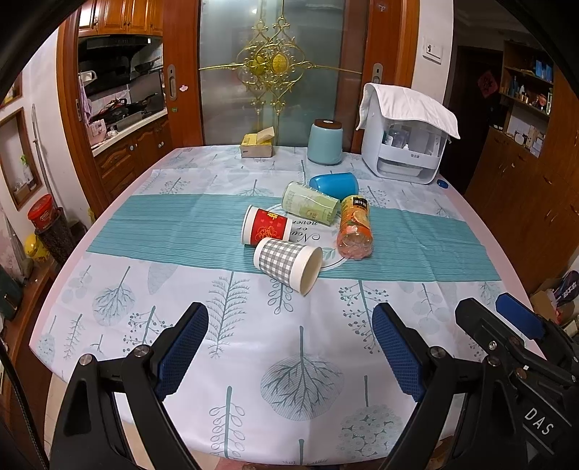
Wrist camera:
1. Give the range difference of the red paper cup located at (266, 226) relative to point (380, 314). [metres] Number only.
0.253
2. From this vantage point, how far off is the white appliance located at (406, 144) (metres)? Number only.
0.552
3. What's the depth of the blue cup located at (335, 184) in this frame (metres)? Number only.
0.478
4. distance camera the pale green cup located at (311, 208)
[metres] Number only.
0.421
5. For this photo, is the grey checked paper cup located at (286, 263) or the teal canister located at (325, 141) closer to the camera?
grey checked paper cup
6. Tell me how far into the scene the teal runner located at (162, 224) sits, measured from the camera. [metres] Number only.
0.427
7. Point (155, 119) or the orange juice bottle located at (354, 227): which one is nearer the camera?
orange juice bottle located at (354, 227)
